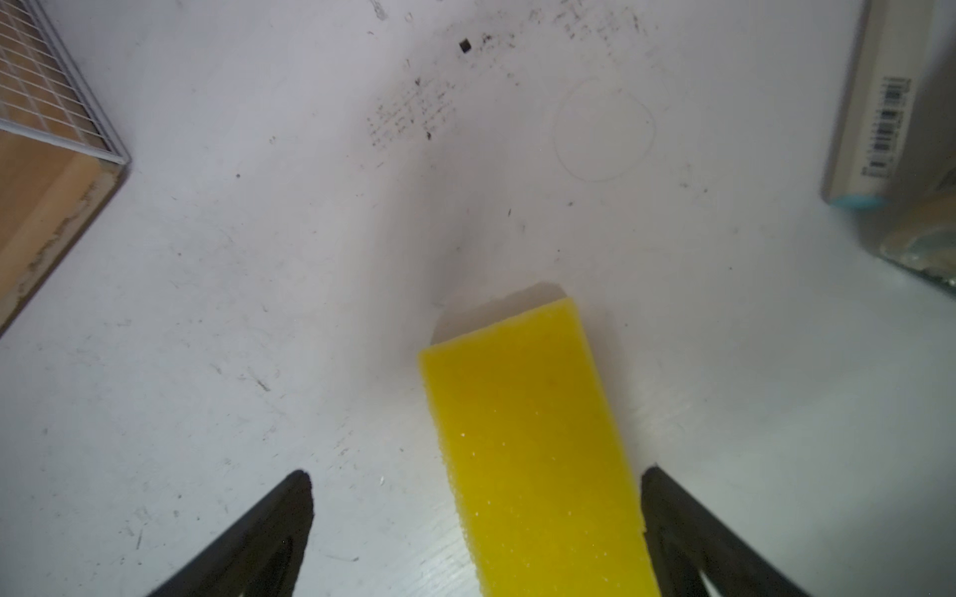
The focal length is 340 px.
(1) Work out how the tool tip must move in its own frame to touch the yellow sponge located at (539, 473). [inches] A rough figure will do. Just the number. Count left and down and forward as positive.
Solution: (-1, 1, 1)
